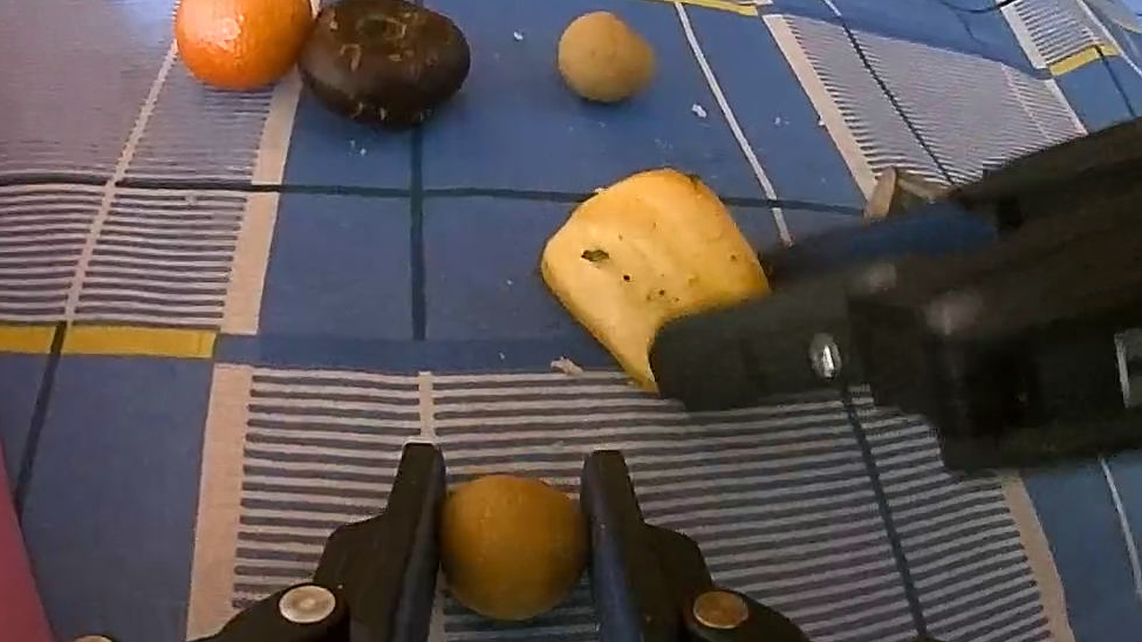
In image coordinates, must the small round yellow-brown fruit near (512, 548) move up or down to reach the dark brown fruit near (383, 60)?
Answer: Up.
In image coordinates, must the small round yellow-brown fruit near (512, 548) move up or down to reach the small tan fruit near (606, 56)?
Answer: Up.
Is the small tan fruit near (606, 56) narrow enough to fit between the fingers when they open to 5 cm? (yes/no)
Answer: Yes.
